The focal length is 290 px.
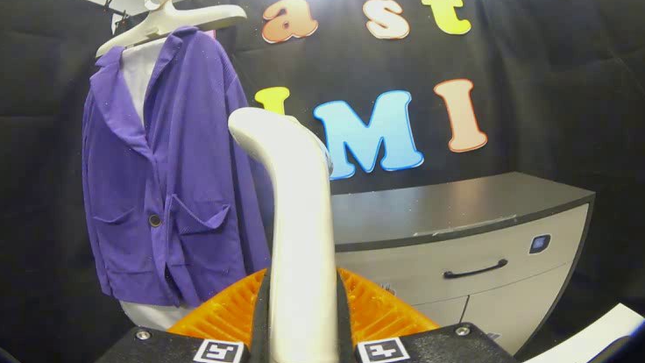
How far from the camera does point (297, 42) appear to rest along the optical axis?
0.989m

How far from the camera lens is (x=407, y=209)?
0.532 metres

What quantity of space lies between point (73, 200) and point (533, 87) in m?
1.728

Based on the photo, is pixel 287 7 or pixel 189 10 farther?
pixel 287 7

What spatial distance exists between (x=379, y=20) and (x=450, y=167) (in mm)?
702

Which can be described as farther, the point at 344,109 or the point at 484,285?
the point at 344,109

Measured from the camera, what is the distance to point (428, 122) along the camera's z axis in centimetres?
94.8

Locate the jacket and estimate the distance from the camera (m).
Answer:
(170, 170), 0.414 m

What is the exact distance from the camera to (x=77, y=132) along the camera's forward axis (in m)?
0.819

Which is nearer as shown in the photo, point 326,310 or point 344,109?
point 326,310

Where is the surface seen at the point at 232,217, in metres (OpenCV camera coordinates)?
(-0.141, 0.069, 0.439)

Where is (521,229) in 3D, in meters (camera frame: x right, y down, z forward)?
(0.320, 0.100, 0.376)

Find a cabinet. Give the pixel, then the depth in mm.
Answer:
(477,250), 387 mm

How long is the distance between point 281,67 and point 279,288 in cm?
105.4

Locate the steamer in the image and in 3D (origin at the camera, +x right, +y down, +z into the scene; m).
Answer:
(300, 240), at (-0.009, 0.029, 0.121)

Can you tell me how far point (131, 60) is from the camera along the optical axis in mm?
432

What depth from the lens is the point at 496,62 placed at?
0.876 meters

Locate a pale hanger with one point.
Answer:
[170, 19]

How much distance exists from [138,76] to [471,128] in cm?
101.8

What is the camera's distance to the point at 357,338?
0.085 meters

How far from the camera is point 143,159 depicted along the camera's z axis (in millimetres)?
420
